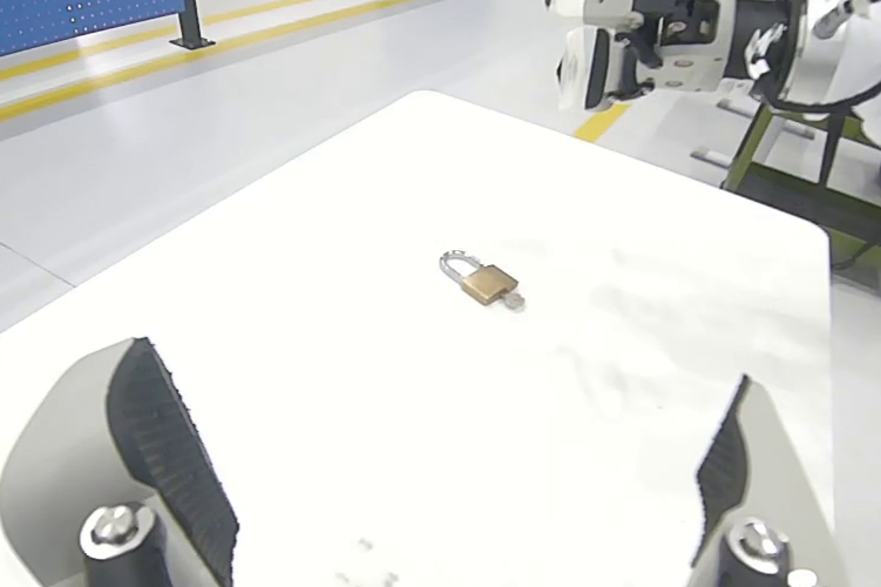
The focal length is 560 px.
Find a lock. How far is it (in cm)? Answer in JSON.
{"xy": [486, 284], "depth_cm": 51.1}
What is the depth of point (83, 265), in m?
1.349
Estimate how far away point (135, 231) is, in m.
1.468
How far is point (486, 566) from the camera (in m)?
0.330
